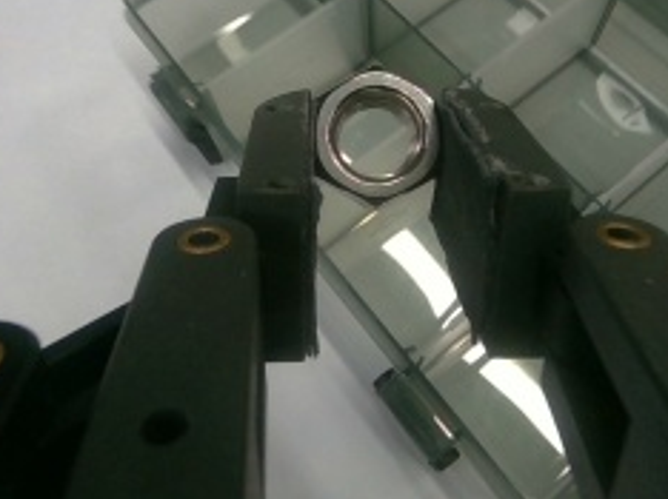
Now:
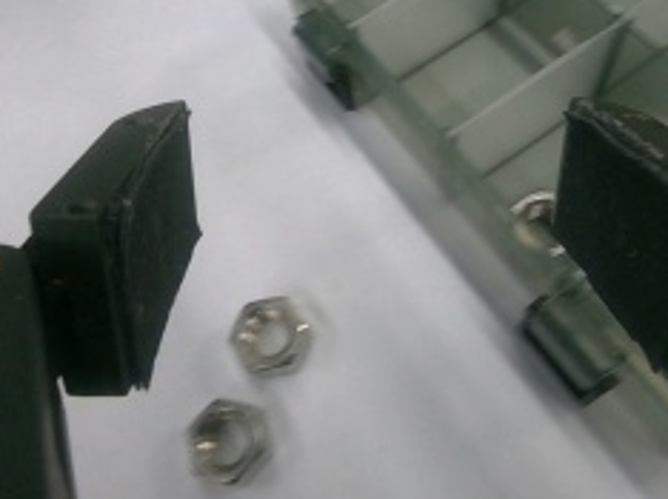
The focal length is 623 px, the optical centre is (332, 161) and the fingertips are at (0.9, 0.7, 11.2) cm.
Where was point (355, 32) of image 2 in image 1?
[205, 95]
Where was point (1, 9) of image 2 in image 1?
out of view
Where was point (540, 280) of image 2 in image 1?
[392, 352]
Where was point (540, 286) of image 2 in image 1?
[393, 358]
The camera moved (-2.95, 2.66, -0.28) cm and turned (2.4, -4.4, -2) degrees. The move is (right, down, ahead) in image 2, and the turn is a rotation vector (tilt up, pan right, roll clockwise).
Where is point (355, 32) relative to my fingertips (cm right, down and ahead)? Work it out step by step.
Same point in image 1: (205, 95)
Lens distortion: small
With the camera's turn undone = (205, 95) rotated by (-2.4, 4.4, 2) degrees = (256, 118)
Shift in x = 256 - 355 = -99 px
Pixels from centre = 256 - 332 = -76 px
Depth = (focal length · move right - pixels from centre · move ahead) / shift = (623 · (-2.95) - (-76) · (-0.28)) / (-99) = (-1837.85 - 21.28) / (-99) = -1859.13 / (-99) = 18.8 cm
Right of the camera = (x - centre x) · depth / focal length = (355 - 332) · 18.8 / 623 = 0.7 cm
Down from the camera = (y - centre y) · depth / focal length = (32 - 161) · 18.8 / 623 = -3.9 cm
From the fingertips = (right, down, depth) - fingertips = (0.7, -3.9, 18.8) - (0.9, 0.7, 11.2) = (-0.2, -4.6, 7.6) cm
Between the fingers? no
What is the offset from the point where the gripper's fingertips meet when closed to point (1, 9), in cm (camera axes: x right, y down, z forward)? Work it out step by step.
Same point in image 1: out of view, so can't triangulate
Depth by eye ≈ 27.7 cm
Right of the camera ≈ -14.9 cm
Down from the camera ≈ -6.8 cm
From the fingertips = (right, down, depth) - fingertips = (-14.9, -6.8, 27.7) - (0.9, 0.7, 11.2) = (-15.8, -7.5, 16.5) cm
Between the fingers? no
